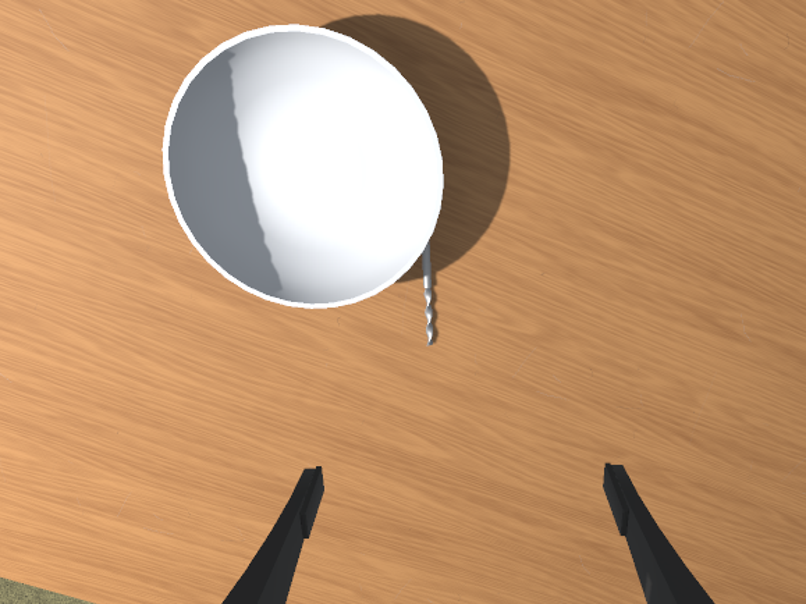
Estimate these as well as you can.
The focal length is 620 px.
Shift needed to aim at the surface at column 352, row 198, excluding any forward motion? (Unit: centimeters) Round it. Leave out the unit. Use signs: + is right and up. (-6, 2)
Under 10 centimeters from my fingertips to the drill bit? Yes or no? No
What movement along the gripper's own three axes takes its tips to the bowl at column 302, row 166? (Unit: centimeters) Round it. Leave out the unit. Use signs: + is right and up and forward. (-9, 4, 25)
Which gripper-frame move puts the fingers right at the surface at column 798, row 142? (Unit: centimeters) Round it. Leave out the unit. Positive means right and up and forward. (20, 5, 27)
Right or left: which way to slide the gripper toward the surface at column 50, row 36? left
